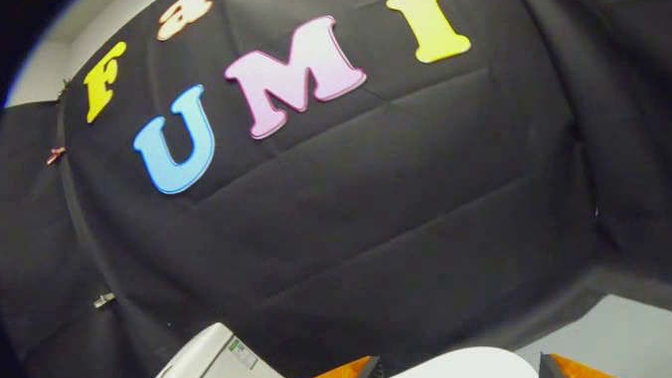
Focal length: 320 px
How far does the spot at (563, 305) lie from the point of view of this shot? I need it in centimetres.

81 cm.

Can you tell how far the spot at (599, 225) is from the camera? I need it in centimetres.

78 cm.

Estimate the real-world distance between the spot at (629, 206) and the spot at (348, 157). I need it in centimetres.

84 cm.

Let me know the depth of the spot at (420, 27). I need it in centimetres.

80 cm.

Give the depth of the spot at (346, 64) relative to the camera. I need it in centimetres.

85 cm.

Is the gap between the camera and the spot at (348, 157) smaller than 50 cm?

No.

